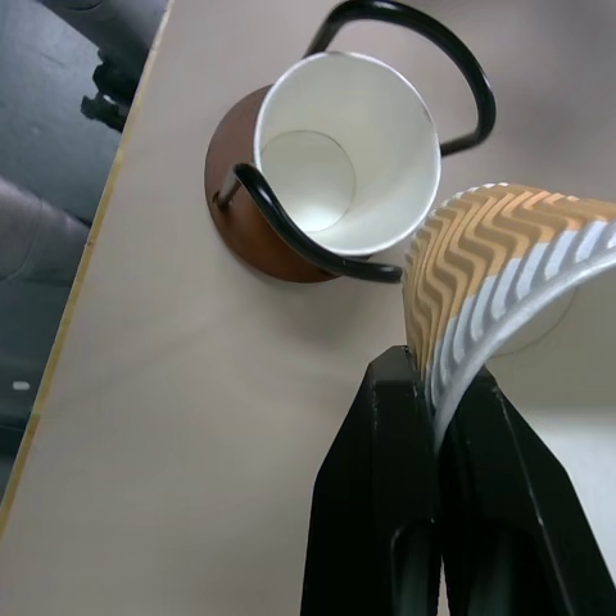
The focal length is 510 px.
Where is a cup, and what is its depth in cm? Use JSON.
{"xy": [342, 176], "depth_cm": 29.5}
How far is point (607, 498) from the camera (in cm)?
11.0
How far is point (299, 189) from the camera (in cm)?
28.8
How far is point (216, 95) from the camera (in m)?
0.270
